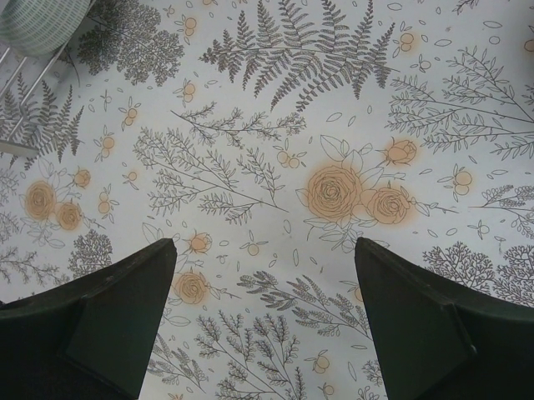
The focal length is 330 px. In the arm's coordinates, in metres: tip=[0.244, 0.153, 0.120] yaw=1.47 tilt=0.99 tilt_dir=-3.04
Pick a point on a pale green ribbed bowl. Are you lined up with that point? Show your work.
Pale green ribbed bowl: at (36, 27)
Where the gripper would land, going straight down: (305, 240)
Gap right in the picture ≈ -0.206 m
Gap up in the picture ≈ 0.168 m
Picture right, in the arm's axes = (cos(yaw), sin(yaw)) = (cos(1.47), sin(1.47)) = (0.101, 0.995)
Picture up, in the arm's axes = (-sin(yaw), cos(yaw)) = (-0.995, 0.101)
Move = gap right · picture right + gap up · picture up = -0.206 · (0.101, 0.995) + 0.168 · (-0.995, 0.101) = (-0.188, -0.188) m
Target = tip + move = (0.244, 0.153) + (-0.188, -0.188) = (0.056, -0.035) m
Distance to move = √((-0.188)² + (-0.188)²) = 0.266 m
Lined up (within 0.02 m)? 0.266 ≥ 0.02, so no
